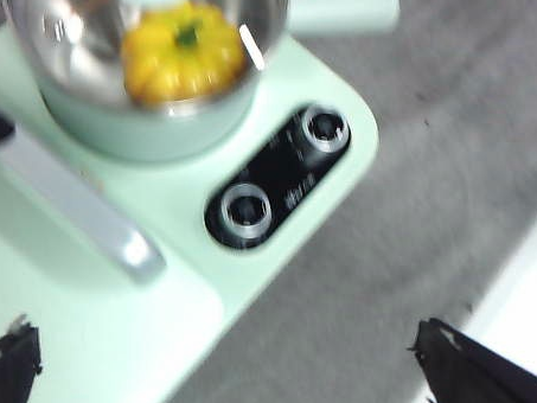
Query: Which is farther from the fingertips of the gripper in this image, the chrome handle at pixel (74, 203) or the yellow-orange pumpkin at pixel (183, 49)?
Result: yellow-orange pumpkin
Query: Keeping the camera still, which direction would the small steamer at pixel (138, 119) have to move to be centred left-to-right in the image? Answer left or right.
Result: right
Query: is the yellow-orange pumpkin at pixel (183, 49) down or up from the small steamer at pixel (138, 119) in the frame
Result: up
